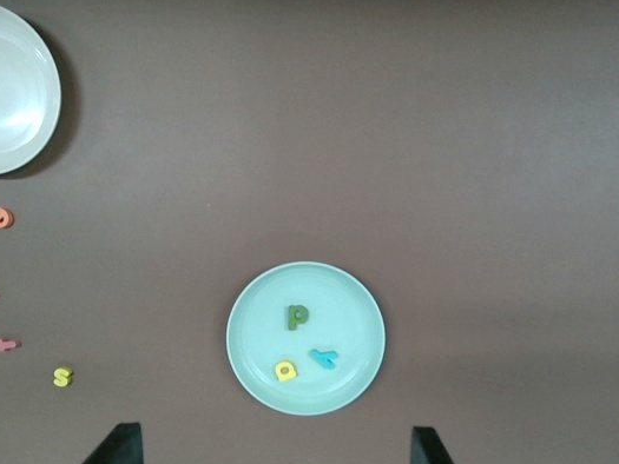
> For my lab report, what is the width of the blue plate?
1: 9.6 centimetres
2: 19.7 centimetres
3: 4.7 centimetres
2
